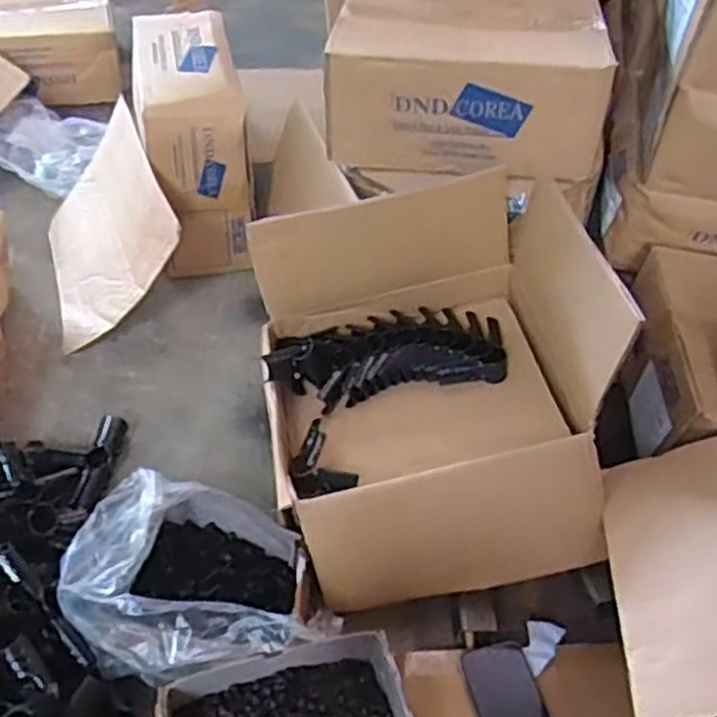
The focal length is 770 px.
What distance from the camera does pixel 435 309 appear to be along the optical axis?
101.2 cm

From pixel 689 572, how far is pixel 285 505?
38.5 centimetres

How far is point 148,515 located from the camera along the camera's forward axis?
752 millimetres

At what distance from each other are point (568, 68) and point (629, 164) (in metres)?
0.21

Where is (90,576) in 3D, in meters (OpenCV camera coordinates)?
(-0.250, 0.203, 0.720)

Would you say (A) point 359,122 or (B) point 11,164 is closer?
(A) point 359,122

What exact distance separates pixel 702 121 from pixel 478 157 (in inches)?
10.10

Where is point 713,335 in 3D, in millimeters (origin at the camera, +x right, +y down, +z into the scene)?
(406, -26, 884)

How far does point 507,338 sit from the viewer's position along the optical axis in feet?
3.13

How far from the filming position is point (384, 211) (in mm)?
914

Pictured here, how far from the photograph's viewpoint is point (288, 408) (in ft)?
3.02

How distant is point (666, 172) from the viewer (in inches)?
37.15

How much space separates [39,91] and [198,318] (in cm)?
68.0

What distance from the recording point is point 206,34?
3.868 ft

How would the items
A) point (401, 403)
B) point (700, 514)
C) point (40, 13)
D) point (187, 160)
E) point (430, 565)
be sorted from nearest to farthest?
point (700, 514), point (430, 565), point (401, 403), point (187, 160), point (40, 13)

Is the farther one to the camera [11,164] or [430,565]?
[11,164]

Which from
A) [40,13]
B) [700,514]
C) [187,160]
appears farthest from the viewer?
[40,13]

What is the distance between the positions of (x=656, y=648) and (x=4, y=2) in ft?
5.53

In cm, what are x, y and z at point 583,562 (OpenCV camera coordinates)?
(22.4, 20.4, 77.1)

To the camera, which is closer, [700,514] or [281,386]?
[700,514]

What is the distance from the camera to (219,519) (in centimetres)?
84.4

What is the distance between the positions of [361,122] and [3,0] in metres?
1.12

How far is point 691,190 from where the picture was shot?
3.092 feet
